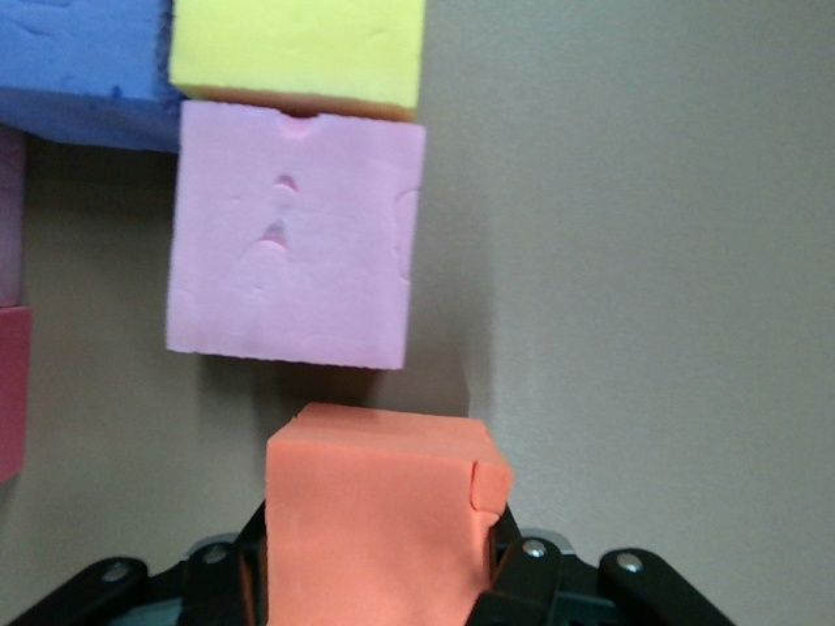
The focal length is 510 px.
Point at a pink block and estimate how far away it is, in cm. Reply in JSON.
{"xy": [296, 209], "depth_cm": 12.5}
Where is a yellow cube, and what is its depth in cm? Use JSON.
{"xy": [303, 58], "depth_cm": 12.0}
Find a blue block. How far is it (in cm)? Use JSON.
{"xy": [82, 61], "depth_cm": 11.9}
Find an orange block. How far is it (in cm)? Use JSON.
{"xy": [386, 501], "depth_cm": 12.1}
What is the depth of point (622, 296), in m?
0.193
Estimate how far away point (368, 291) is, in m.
0.128
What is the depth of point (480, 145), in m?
0.185
